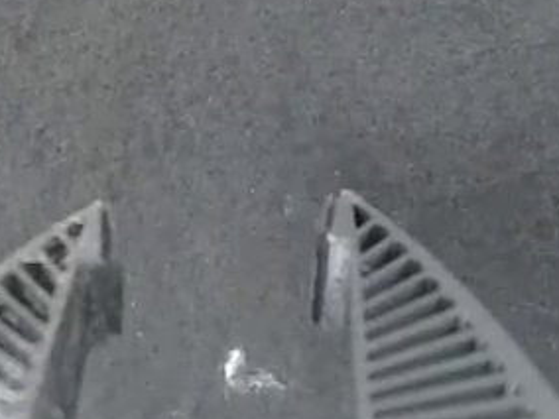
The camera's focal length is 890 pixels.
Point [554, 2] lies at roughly 20.6 cm from the camera.
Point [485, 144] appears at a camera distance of 19.7 cm.
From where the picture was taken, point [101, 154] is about 20.3 cm away.
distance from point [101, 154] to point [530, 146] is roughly 9.5 cm
